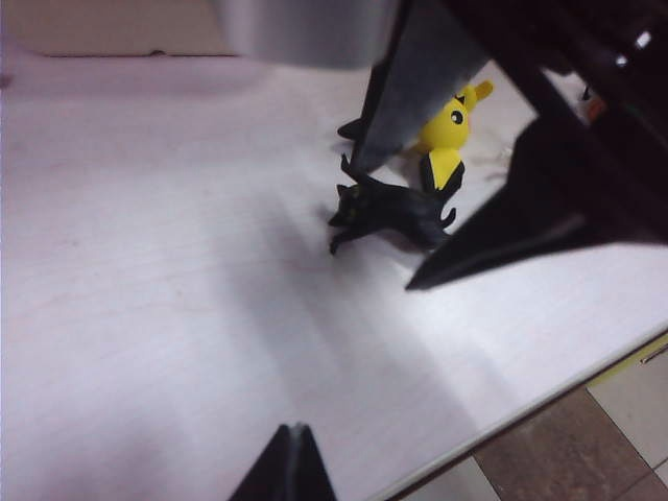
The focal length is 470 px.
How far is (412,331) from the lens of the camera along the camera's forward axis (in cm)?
18.2

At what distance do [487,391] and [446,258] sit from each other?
2.39 inches

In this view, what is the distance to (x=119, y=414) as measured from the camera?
15.2 centimetres

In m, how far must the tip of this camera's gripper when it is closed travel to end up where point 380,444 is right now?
0.069

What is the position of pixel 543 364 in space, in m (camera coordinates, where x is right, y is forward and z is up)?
(0.076, 0.180, -0.043)

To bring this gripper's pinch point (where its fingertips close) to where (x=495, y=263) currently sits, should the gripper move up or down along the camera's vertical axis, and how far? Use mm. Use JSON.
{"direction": "up", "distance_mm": 35}

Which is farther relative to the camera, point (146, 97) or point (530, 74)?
point (146, 97)

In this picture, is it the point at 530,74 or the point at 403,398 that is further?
the point at 403,398

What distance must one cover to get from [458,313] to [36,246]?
168 mm

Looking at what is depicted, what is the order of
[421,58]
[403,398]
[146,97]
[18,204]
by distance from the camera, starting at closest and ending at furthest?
[421,58] → [403,398] → [18,204] → [146,97]

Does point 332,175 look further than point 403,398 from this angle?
Yes

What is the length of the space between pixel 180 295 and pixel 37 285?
0.170 ft

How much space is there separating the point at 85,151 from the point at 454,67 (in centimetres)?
16.9

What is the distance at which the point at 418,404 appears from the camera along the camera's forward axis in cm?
16.5

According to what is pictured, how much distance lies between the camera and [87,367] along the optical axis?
0.160 meters

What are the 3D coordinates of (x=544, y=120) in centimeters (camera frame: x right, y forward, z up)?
(3.8, 9.1, 2.5)

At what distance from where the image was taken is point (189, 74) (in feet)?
0.859

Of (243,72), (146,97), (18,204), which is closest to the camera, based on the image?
(18,204)

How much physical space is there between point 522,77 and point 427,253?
0.384ft

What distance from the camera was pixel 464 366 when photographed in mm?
176

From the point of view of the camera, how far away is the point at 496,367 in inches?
6.96

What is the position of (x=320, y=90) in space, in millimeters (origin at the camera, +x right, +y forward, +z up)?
(-12, 268, 91)

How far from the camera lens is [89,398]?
154 millimetres

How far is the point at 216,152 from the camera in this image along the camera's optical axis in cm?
22.8

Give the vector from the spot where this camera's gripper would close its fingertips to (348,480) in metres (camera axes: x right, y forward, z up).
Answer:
(0.011, 0.053, -0.033)

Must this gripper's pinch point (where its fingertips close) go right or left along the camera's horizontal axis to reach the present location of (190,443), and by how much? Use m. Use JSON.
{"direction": "left", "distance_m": 0.039}

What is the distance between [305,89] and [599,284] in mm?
180
